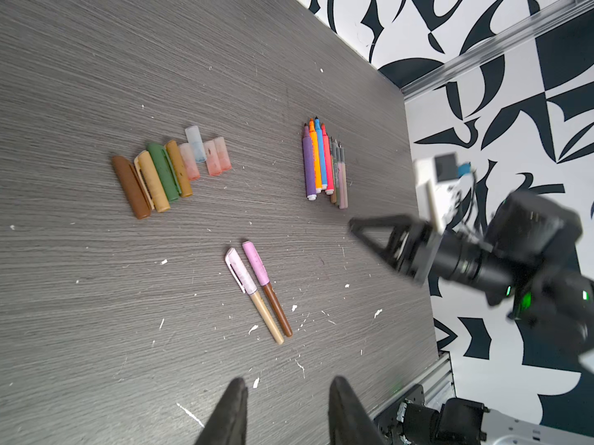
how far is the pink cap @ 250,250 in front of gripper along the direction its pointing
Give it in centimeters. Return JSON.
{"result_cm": 24.5}
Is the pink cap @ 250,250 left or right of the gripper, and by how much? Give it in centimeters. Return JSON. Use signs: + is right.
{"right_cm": -4.2}
